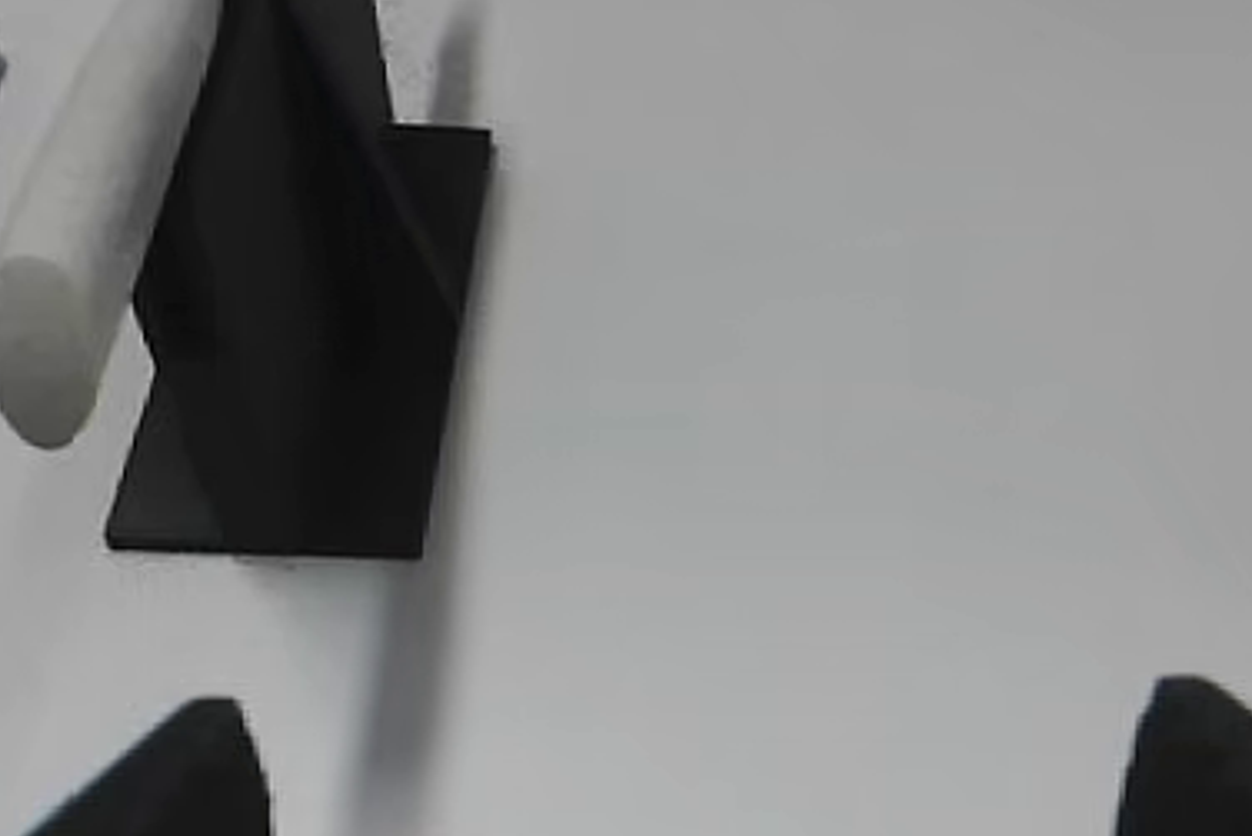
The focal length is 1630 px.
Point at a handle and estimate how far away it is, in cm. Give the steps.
Pixel: (98, 158)
Edge pixels: (38, 147), (164, 189)
Size in pixels = √((164 - 38)² + (189 - 147)²) = 133 px
True size ≈ 2.2 cm
Depth = focal length × true size / size in pixels = 1630 × 2.2 / 133 = 27.0 cm
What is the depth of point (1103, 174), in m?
0.502
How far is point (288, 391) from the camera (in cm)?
39.0
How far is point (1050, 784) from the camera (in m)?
0.380
